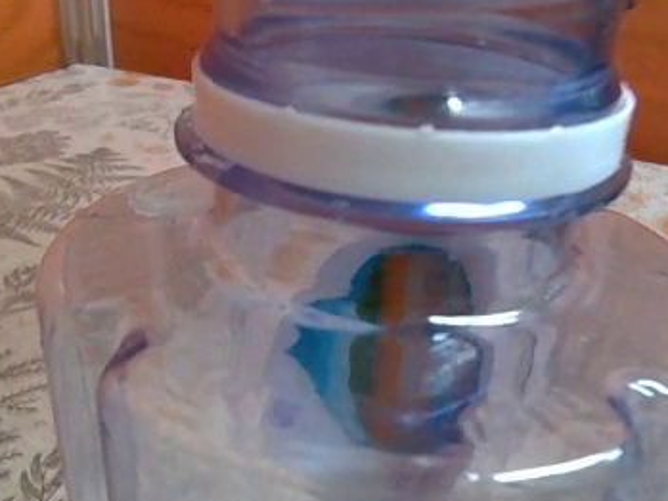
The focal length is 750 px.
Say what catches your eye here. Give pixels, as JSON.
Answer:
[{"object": "slim bluish-purple bottle", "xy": [378, 431]}]

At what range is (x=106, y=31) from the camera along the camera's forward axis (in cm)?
76.8

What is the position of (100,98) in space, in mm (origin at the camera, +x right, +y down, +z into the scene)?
(-197, -127, 637)

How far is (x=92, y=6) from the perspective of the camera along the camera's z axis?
755 mm

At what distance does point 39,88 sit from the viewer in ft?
2.148

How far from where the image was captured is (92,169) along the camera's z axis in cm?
49.3

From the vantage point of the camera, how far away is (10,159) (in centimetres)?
50.1

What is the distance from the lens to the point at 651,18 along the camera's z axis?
1.928 feet

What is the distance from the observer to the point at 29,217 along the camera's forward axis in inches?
16.65

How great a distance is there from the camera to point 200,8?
0.728 m

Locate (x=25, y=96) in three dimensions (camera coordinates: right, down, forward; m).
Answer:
(-0.259, -0.129, 0.635)
